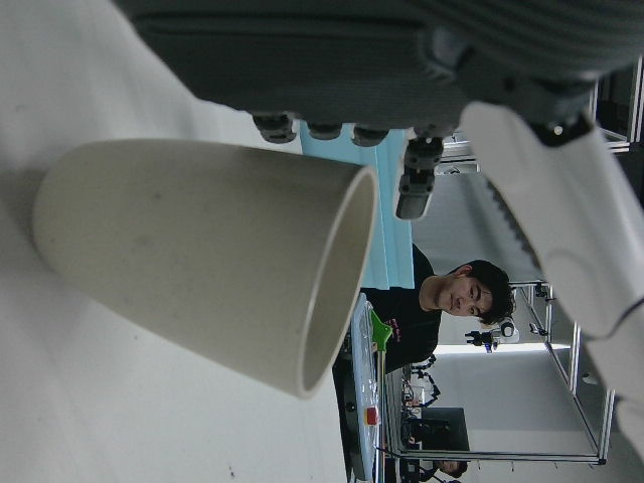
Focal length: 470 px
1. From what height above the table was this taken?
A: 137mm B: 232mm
A
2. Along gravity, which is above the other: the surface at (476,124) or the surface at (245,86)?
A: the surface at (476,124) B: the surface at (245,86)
A
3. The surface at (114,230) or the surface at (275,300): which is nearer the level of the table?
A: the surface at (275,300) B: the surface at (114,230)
B
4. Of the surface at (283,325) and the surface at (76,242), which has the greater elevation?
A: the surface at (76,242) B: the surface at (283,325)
B
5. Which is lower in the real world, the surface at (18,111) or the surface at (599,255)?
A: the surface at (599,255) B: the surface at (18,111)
B
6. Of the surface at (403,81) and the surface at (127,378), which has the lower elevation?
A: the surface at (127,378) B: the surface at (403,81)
A
